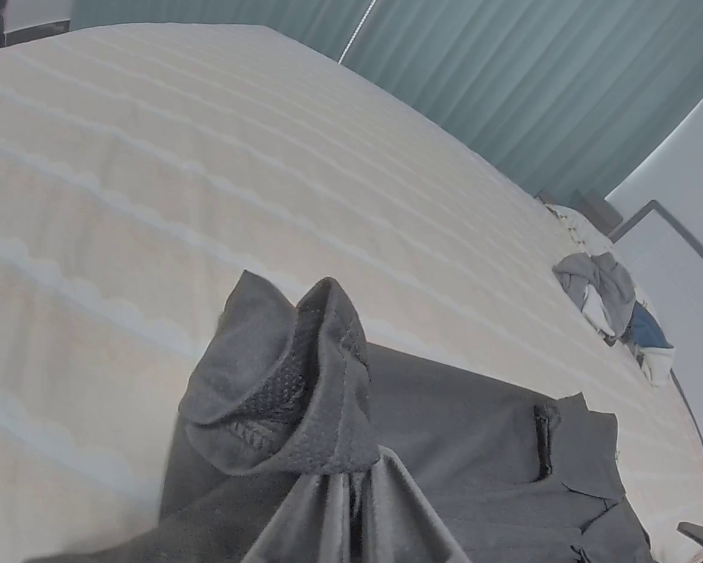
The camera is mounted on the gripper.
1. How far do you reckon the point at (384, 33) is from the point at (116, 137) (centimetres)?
143.9
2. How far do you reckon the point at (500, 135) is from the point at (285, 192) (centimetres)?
158.5
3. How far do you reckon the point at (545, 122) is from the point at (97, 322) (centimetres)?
188.5
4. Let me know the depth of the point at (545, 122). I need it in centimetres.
136.3
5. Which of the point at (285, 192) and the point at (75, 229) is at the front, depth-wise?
point at (75, 229)
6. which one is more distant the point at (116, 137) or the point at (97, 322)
point at (116, 137)
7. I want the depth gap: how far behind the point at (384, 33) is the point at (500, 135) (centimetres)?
25.7
